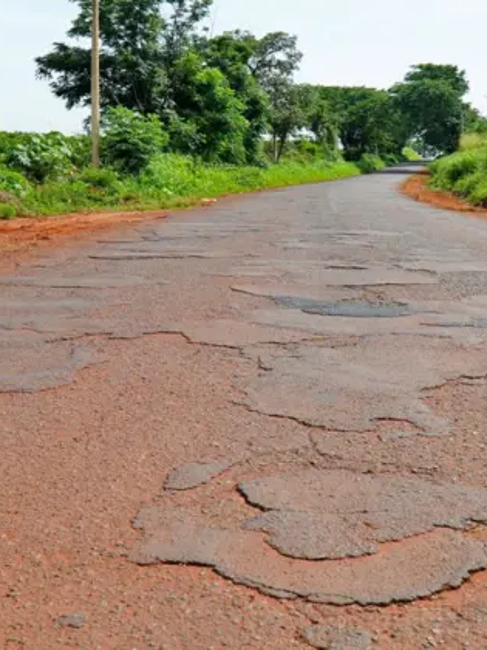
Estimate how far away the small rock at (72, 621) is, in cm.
195.3
